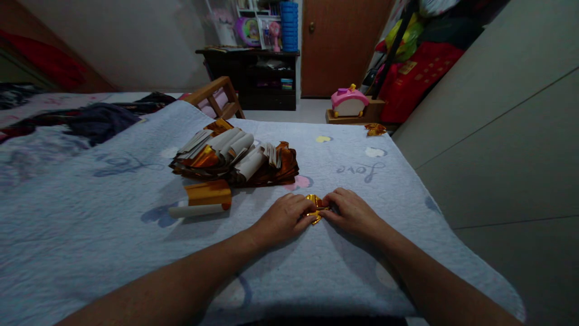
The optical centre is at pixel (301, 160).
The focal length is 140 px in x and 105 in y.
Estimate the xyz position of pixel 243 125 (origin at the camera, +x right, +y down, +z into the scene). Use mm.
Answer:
(-226, -180, 544)

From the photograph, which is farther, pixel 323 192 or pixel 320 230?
pixel 323 192

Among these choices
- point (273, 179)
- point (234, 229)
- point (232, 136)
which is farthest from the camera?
point (273, 179)

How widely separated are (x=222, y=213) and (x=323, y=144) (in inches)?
14.70

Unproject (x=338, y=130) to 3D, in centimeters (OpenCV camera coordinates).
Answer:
(14.5, -15.8, 54.4)

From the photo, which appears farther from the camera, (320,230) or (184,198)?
(184,198)

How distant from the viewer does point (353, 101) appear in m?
0.913

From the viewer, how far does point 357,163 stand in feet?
1.355

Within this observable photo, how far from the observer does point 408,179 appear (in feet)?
1.226

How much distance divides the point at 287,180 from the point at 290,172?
0.027 meters

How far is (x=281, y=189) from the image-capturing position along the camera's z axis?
0.340 m

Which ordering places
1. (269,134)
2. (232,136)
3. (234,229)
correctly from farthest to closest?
(269,134), (232,136), (234,229)

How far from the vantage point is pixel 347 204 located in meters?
0.252

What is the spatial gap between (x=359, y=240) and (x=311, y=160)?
0.864ft

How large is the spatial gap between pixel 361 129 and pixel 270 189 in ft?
1.484

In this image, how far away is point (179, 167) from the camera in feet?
1.059

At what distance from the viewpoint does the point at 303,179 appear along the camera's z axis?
1.191 feet

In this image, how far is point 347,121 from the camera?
105.4 centimetres

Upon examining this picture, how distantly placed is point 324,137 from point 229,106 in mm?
734

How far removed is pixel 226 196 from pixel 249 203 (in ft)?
0.202

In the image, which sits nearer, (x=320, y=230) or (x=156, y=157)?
(x=320, y=230)

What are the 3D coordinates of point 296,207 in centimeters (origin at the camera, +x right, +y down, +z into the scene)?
(-0.9, 10.9, 24.5)

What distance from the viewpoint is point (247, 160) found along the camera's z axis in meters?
0.294
